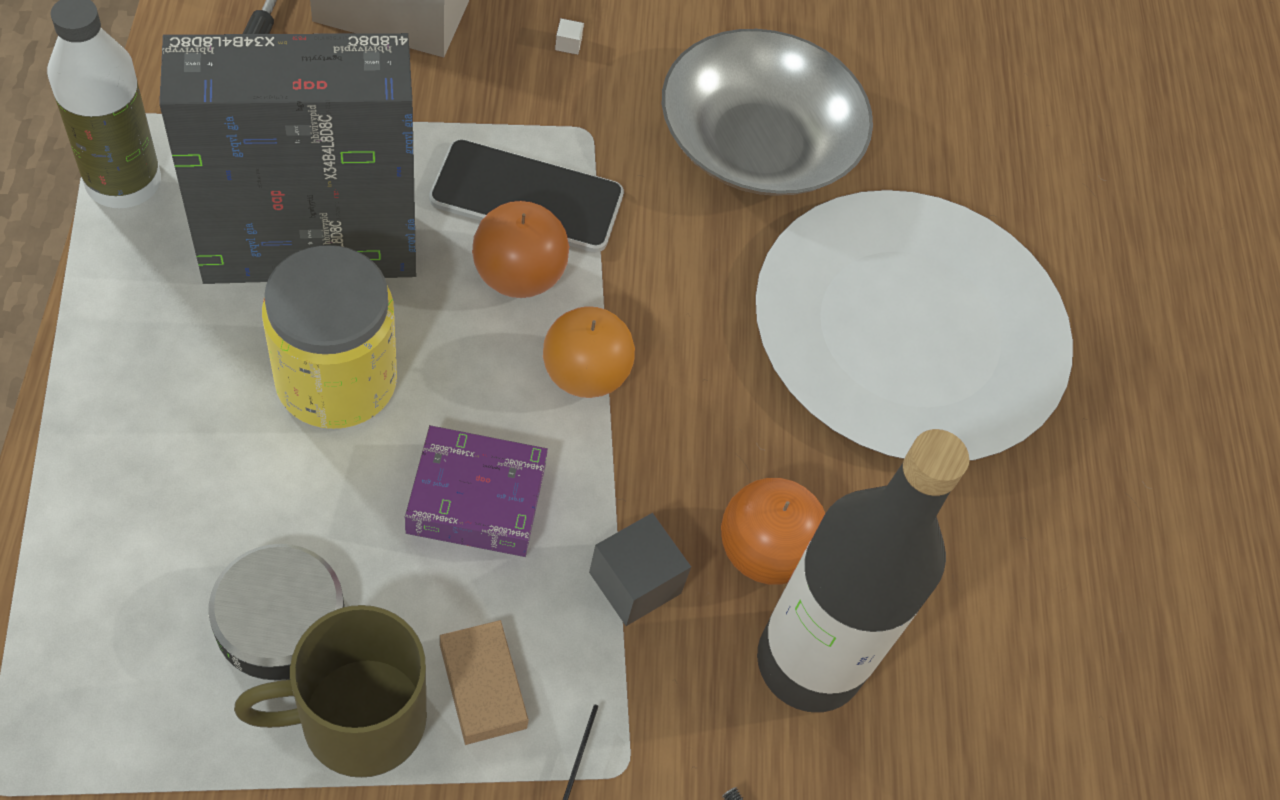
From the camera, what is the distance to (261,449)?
3.394ft

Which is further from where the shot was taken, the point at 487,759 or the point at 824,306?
the point at 824,306

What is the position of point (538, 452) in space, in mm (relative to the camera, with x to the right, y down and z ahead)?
(-71, 37, 1026)

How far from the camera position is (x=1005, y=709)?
3.294 feet

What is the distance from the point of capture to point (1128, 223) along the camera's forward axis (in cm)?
123.8

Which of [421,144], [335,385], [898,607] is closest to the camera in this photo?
[898,607]

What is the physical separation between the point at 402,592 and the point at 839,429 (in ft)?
1.116

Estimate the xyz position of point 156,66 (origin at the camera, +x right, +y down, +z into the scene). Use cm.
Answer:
(-39.7, -27.4, 119.7)

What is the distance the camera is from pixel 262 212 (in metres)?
1.031

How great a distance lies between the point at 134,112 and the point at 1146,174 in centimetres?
83.3

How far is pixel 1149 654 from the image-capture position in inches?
40.87

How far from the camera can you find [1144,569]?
107.2 cm

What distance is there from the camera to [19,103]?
2186mm

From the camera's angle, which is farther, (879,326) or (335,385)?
(879,326)

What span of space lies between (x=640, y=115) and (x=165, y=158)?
15.23 inches

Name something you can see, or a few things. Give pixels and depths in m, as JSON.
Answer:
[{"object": "cube", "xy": [639, 569], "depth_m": 0.972}, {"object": "box", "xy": [291, 147], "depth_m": 0.975}]

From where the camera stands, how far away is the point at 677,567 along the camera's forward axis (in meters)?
0.976

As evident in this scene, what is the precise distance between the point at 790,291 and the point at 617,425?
0.599 ft
